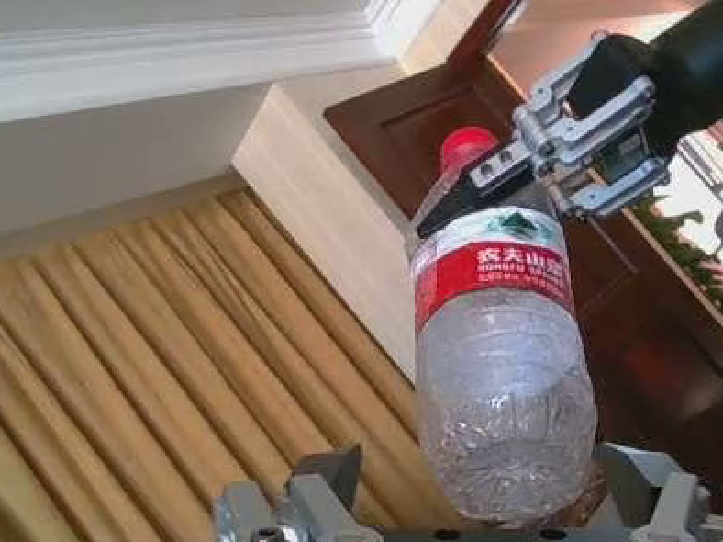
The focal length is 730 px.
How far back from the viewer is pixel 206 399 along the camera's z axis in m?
2.691

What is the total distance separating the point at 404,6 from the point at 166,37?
101.9cm

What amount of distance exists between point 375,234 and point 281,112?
54.2cm

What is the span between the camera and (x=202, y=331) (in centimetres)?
286.7

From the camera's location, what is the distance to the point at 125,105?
2171 mm

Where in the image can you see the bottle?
[500,383]

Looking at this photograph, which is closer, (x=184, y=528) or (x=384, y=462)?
(x=184, y=528)

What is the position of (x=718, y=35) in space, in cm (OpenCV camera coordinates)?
(15.7, -10.4, 30.4)

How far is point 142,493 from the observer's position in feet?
7.843

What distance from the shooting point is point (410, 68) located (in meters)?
3.042

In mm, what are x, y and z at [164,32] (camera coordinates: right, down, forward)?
(-597, -730, 2325)

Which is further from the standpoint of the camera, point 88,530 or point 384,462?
point 384,462

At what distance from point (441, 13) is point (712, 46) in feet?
8.991

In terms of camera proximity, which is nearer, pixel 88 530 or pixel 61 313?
pixel 88 530

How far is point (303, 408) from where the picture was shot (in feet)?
9.404

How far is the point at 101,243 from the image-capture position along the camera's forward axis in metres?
2.889

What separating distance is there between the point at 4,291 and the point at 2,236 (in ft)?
0.759

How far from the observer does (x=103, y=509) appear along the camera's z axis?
2.306 metres
